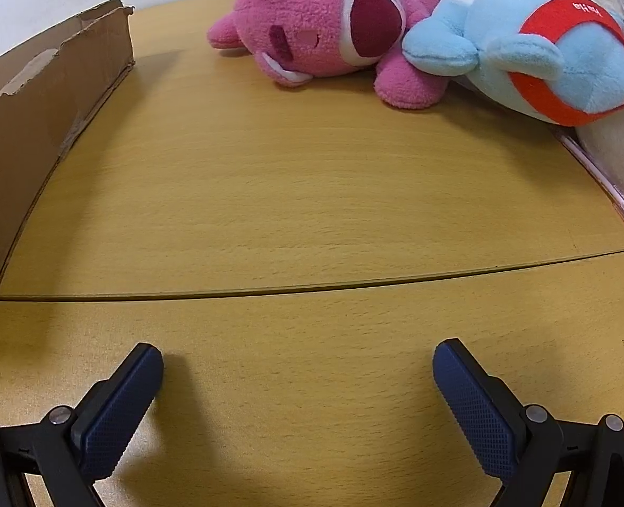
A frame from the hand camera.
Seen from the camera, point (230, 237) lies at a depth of 14cm.
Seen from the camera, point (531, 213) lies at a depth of 16cm.
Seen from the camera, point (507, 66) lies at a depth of 12cm.
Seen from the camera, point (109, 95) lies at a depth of 23cm.
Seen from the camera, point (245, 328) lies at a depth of 12cm.
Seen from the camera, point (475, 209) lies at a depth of 16cm.
